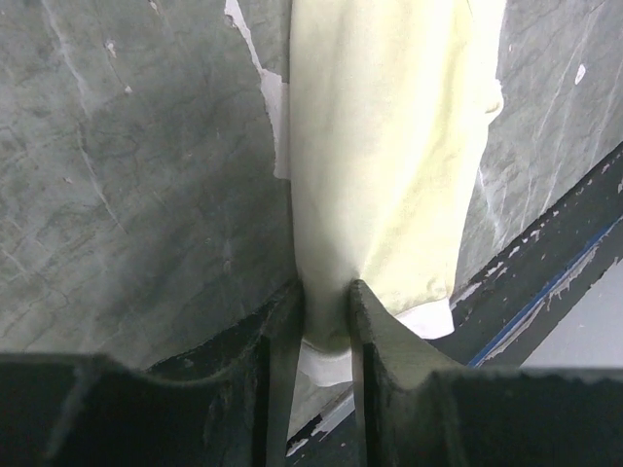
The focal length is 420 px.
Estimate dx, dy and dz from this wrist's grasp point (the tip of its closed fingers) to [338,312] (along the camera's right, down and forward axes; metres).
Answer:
(0.005, 0.009, -0.006)

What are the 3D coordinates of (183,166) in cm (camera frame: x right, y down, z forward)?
(-3.4, -1.8, 11.5)

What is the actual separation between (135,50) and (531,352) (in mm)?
316

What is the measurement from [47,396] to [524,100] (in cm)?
21.2

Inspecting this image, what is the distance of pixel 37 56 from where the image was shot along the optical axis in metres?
0.090

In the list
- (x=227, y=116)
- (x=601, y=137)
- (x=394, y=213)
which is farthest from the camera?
(x=601, y=137)

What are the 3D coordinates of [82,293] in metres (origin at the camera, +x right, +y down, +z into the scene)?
(-0.059, 0.016, 0.112)

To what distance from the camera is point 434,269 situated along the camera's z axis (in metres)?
0.166

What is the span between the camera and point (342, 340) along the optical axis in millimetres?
147

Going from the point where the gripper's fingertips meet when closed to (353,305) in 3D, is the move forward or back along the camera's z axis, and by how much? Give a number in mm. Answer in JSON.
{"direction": "back", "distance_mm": 27}

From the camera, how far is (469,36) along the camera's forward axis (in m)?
0.138

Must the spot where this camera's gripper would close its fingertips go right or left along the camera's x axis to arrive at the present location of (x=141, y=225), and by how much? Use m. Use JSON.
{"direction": "left", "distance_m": 0.049}

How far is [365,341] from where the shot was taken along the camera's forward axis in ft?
0.289

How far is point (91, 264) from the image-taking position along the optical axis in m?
0.111

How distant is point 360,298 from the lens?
11.8 cm

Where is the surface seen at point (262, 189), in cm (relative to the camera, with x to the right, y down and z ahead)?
(-1.5, -1.4, 13.0)

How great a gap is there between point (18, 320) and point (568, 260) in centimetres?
31.0

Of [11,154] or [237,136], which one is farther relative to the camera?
[237,136]

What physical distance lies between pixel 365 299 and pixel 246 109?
62 millimetres

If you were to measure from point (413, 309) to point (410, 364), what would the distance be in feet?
0.313

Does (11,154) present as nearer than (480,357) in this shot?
Yes

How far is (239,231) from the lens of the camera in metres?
0.131

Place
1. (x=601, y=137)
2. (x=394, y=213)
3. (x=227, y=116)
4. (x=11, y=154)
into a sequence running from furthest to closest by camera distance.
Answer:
(x=601, y=137) > (x=394, y=213) > (x=227, y=116) > (x=11, y=154)

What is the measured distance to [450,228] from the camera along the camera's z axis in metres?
0.166

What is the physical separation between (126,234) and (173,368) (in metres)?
0.052

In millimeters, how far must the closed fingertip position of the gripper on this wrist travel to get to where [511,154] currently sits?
122
